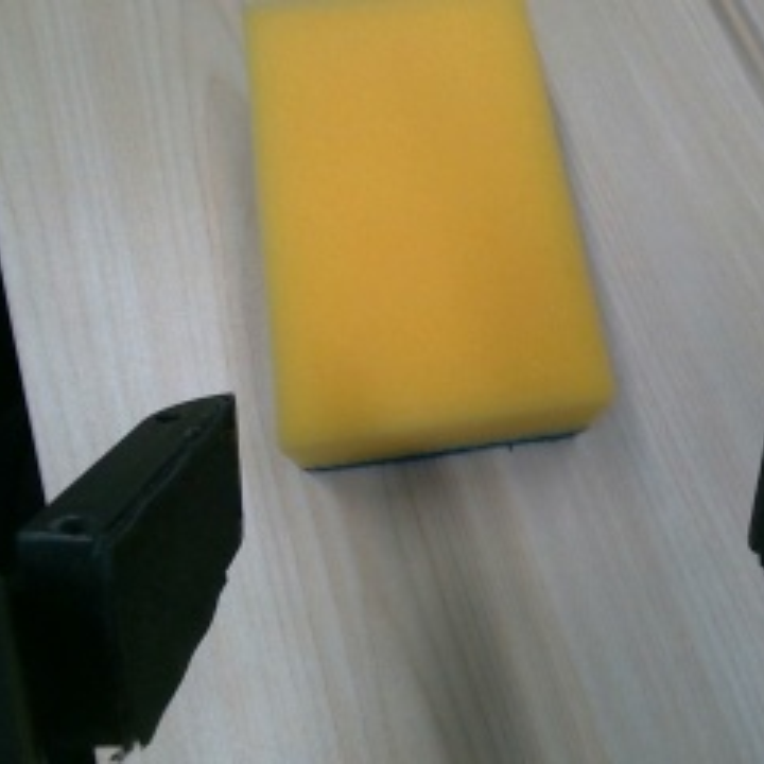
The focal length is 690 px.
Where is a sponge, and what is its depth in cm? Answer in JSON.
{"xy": [424, 224], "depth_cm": 15.0}
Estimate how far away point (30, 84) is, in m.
0.198
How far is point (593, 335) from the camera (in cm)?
14.6
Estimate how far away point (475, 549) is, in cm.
16.6
